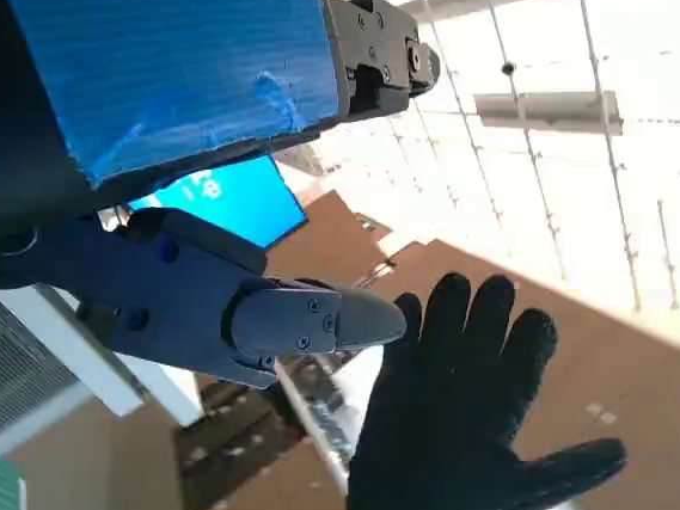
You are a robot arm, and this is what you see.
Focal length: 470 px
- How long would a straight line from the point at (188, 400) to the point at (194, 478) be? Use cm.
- 188.0 cm.
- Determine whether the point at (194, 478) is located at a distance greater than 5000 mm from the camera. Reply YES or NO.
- NO.
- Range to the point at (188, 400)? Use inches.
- 41.1 in.
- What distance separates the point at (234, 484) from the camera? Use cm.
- 249.4 cm.
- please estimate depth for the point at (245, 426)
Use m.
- 2.877 m.
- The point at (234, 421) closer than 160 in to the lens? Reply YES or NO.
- YES.
